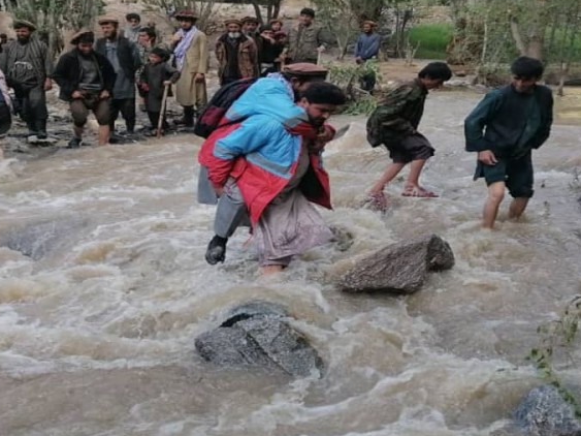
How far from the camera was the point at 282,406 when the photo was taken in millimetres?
3697

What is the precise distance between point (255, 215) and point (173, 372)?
1193 millimetres

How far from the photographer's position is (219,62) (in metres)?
11.2

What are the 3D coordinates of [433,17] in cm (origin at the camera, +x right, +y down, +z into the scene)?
(584, -817, 3053)

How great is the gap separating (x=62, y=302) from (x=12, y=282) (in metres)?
0.51

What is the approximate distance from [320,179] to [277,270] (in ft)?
2.24

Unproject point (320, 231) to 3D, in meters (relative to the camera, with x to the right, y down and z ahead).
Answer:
(0.20, 0.09, 5.05)

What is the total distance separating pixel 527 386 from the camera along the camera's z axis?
146 inches

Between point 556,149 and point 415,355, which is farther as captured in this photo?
point 556,149

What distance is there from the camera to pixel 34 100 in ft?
34.4

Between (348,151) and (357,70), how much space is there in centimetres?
391

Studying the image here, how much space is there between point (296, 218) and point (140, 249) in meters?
1.68

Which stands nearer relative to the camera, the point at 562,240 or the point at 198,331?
the point at 198,331

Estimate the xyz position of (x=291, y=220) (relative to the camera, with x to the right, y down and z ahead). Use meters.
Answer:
(0.01, 0.02, 5.03)

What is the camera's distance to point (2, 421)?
3601mm

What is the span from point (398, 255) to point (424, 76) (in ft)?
6.49

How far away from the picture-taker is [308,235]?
16.5ft

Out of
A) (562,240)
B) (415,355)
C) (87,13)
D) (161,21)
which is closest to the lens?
(415,355)

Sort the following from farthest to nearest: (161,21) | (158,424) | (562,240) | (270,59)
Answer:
(161,21), (270,59), (562,240), (158,424)

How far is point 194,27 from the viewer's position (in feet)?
36.3

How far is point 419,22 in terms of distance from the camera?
1173 inches

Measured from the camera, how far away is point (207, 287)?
5221 mm

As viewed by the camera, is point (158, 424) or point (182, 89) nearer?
point (158, 424)
